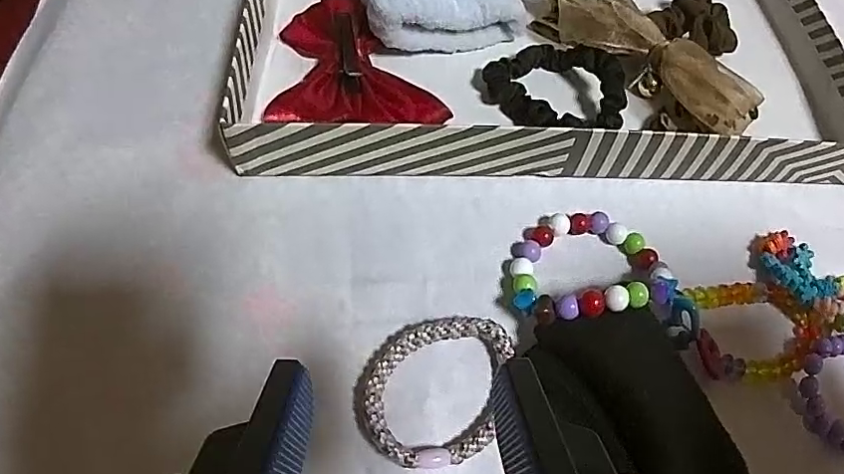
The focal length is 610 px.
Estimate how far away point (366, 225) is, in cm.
25.8
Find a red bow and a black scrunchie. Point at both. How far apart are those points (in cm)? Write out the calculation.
Red bow: pixel (330, 34), depth ~ 30.0 cm
Black scrunchie: pixel (501, 88), depth ~ 28.5 cm
Difference across the image ~ 9.0 cm
Depth difference = 30.0 - 28.5 = 1.5 cm
Straight-line distance = sqrt(difference across the image**2 + depth difference**2) = sqrt(9.0**2 + 1.5**2) = 9.1 cm
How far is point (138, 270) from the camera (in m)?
0.246
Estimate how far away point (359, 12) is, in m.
0.304
